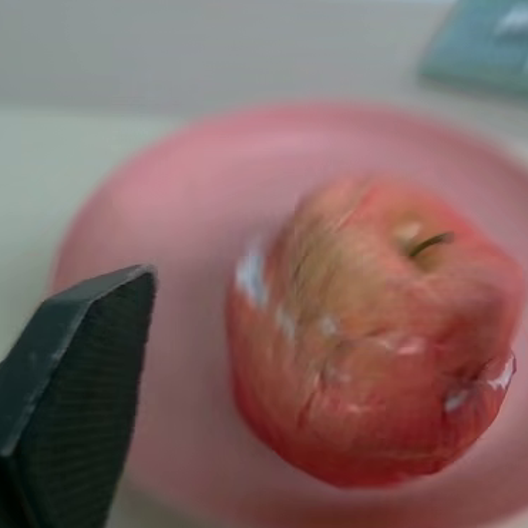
> If I drew a straight line from the pink-red apple to the pink plate, how long would it be, in centimeters? Leave out the unit.
13.1
> Quick check: width of the pink-red apple, in centimeters? Leave out the unit.
7.3
> Depth comparison between the pink plate and the pink-red apple: which is farther?
pink plate
